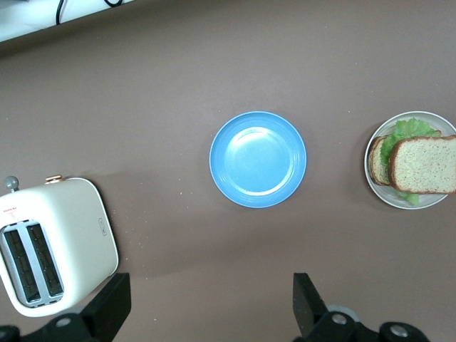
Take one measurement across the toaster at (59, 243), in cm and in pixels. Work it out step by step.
Physical span ≈ 26.7 cm
Endpoints: (59, 175), (59, 311)
Span in pixels = 311 − 175 = 136 px
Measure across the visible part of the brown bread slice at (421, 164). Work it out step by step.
Physical span ≈ 10.7 cm
Endpoints: (421, 137), (421, 193)
Span in pixels = 193 − 137 = 56 px
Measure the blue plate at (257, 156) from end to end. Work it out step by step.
Physical span ≈ 19.9 cm
Endpoints: (209, 159), (306, 159)
Span in pixels = 306 − 209 = 97 px
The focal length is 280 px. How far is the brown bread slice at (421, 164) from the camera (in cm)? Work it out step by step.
Depth = focal length × physical span / span in pixels = 280 × 10.7 / 56 = 53.5 cm
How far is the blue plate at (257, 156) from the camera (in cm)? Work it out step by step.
Depth = focal length × physical span / span in pixels = 280 × 19.9 / 97 = 57.4 cm
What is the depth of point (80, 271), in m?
0.48
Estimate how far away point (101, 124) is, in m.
0.60
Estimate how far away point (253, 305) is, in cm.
62.3
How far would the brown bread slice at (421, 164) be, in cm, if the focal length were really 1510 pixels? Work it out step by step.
Depth = focal length × physical span / span in pixels = 1510 × 10.7 / 56 = 288.5 cm
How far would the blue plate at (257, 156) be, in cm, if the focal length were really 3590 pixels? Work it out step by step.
Depth = focal length × physical span / span in pixels = 3590 × 19.9 / 97 = 736.5 cm
